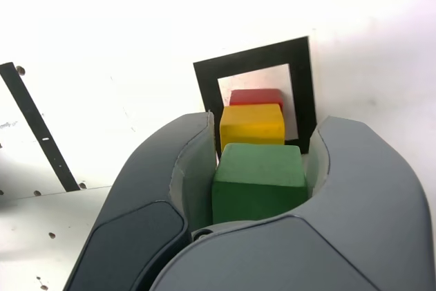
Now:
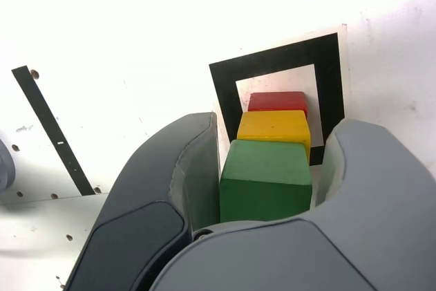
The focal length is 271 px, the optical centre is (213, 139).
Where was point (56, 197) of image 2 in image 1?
[39, 194]
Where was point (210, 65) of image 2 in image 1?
[194, 63]
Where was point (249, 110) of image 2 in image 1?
[230, 105]
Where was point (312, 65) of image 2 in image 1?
[286, 64]
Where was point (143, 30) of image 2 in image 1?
[131, 29]
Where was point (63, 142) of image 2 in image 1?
[49, 138]
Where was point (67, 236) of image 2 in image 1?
[49, 233]
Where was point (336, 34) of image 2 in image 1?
[307, 37]
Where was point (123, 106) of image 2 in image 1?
[110, 102]
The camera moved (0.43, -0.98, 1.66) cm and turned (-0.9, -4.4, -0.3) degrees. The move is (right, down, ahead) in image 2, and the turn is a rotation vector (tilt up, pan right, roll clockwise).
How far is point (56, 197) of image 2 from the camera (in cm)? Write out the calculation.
In image 1: (39, 194)
Lens distortion: small
With the camera's turn undone = (39, 194) rotated by (0.9, 4.4, 0.3) degrees = (67, 186)
Disparity in x = 67 - 56 = 11 px
Pixels from centre = 67 - 213 = -146 px
Depth = (focal length * move right - pixels from centre * move ahead) / disparity = (271 * 0.43 - (-146) * 1.66) / 11 = (116.53 - (-242.36)) / 11 = 358.89 / 11 = 32.6 cm
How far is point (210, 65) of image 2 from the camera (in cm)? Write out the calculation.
In image 1: (194, 63)
Lens distortion: small
With the camera's turn undone = (194, 63) rotated by (0.9, 4.4, 0.3) degrees = (215, 59)
Disparity in y = 59 - 65 = -6 px, too small to triangulate
Depth ≈ 21.9 cm
